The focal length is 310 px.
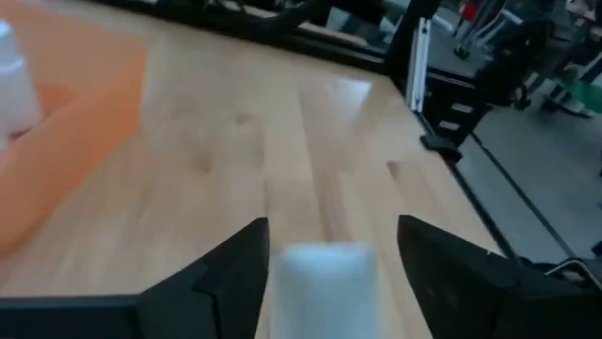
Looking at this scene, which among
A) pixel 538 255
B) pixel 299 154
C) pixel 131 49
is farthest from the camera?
pixel 538 255

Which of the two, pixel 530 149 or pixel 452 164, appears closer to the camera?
pixel 452 164

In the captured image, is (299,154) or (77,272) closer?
(77,272)

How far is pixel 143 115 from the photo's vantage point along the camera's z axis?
0.29 m

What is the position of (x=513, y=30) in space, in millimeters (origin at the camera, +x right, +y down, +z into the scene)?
(386, -261, 554)

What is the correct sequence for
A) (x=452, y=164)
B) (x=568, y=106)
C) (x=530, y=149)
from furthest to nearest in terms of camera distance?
1. (x=568, y=106)
2. (x=530, y=149)
3. (x=452, y=164)

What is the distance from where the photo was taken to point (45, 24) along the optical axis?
9.47 inches

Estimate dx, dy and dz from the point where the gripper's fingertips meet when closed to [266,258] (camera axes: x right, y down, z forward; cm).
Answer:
(-2.2, 0.9, -1.1)

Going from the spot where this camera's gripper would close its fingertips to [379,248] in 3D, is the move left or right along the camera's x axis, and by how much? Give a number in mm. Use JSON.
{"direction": "right", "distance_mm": 54}

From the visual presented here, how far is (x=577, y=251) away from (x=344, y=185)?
83.42 inches

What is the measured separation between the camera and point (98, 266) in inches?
7.15

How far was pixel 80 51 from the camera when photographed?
0.820ft

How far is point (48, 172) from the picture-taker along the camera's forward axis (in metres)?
0.18

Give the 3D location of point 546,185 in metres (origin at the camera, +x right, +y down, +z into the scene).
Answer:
(1.748, 0.098, 2.169)

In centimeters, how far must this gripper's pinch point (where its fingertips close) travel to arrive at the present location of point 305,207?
15.6

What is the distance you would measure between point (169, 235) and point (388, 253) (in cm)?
17.3

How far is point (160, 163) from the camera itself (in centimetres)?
25.3

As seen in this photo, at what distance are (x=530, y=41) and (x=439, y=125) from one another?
0.20 m

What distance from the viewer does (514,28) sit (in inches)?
21.73

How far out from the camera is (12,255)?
0.17m

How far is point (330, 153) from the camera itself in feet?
1.09

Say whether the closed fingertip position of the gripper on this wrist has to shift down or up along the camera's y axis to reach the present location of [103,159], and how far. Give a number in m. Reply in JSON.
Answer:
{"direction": "up", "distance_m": 0.029}

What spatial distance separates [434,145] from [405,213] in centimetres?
14.8

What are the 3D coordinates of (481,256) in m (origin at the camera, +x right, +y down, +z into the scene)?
(0.042, 0.020, 0.072)

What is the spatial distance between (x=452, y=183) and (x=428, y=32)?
0.27 metres

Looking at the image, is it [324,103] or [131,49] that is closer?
[131,49]
